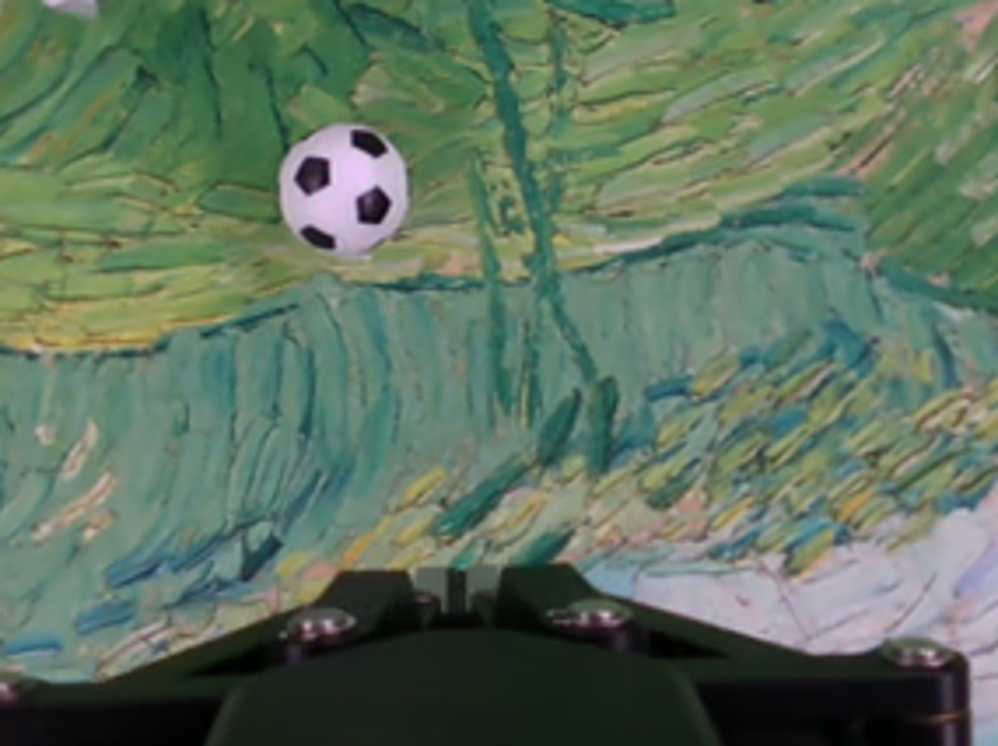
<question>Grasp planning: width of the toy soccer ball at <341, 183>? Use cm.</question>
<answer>3.3 cm</answer>
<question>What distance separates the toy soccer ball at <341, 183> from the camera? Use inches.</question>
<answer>16.2 in</answer>
